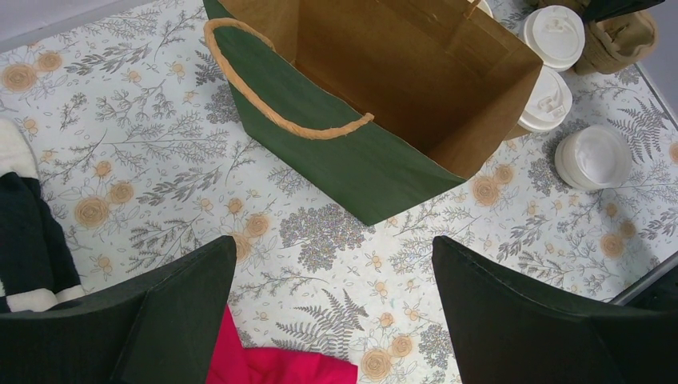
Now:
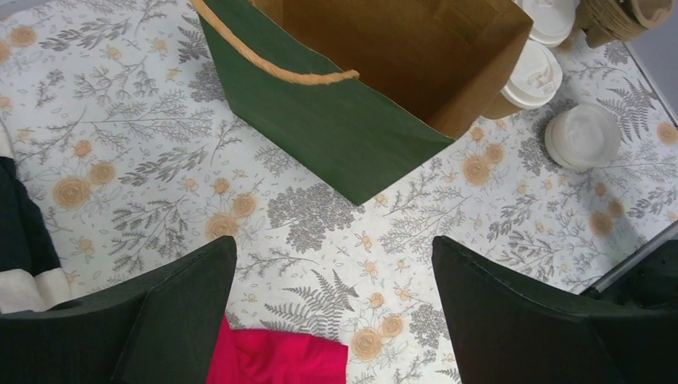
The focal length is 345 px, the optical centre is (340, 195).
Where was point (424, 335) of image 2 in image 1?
[433, 355]
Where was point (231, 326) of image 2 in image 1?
[243, 344]
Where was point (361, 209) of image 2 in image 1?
[372, 229]
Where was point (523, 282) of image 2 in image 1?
on the gripper
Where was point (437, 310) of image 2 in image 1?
[446, 330]
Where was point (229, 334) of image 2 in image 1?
[240, 351]
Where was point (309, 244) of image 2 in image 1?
[320, 263]
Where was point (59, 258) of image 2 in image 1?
[79, 276]
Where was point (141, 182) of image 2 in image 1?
[158, 201]
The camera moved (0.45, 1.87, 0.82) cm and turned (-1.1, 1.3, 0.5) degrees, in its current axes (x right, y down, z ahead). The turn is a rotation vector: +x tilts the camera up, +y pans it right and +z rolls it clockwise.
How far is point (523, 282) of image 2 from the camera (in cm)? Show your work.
Match in image 1: it moves with the camera, so can't triangulate
Depth ~ 9.1 cm
